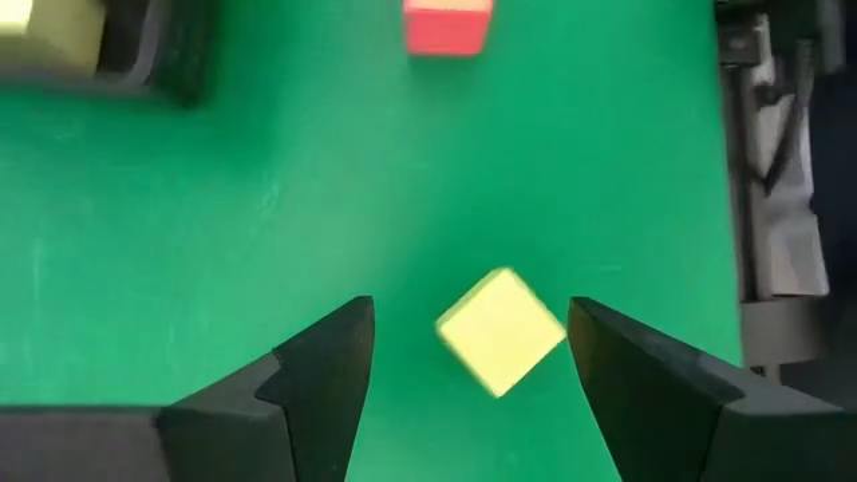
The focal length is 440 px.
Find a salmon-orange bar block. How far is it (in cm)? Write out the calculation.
Pixel: (445, 22)
Edges: (405, 28), (488, 28)
Apparent size = 488 - 405 = 83 px
Actual size ~ 3.1 cm
Depth = focal length * actual size / apparent size = 440 * 3.1 / 83 = 16.4 cm
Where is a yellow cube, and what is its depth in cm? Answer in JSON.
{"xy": [51, 28], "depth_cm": 15.2}
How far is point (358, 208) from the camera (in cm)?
17.7
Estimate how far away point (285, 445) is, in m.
0.059
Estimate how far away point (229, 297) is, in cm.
17.1
